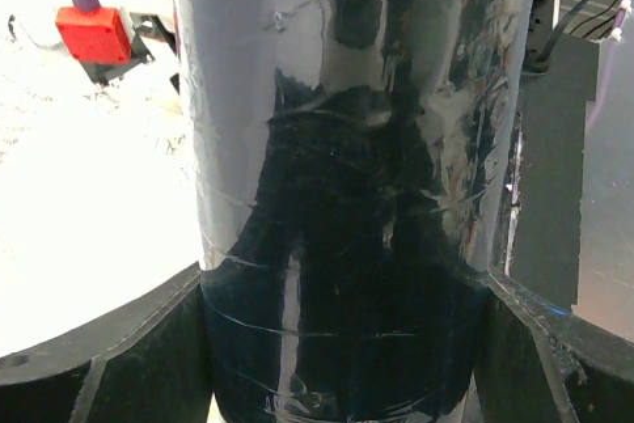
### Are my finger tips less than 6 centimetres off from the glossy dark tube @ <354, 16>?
no

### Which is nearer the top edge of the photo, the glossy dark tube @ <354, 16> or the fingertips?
the glossy dark tube @ <354, 16>

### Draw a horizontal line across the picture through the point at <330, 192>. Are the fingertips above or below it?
below

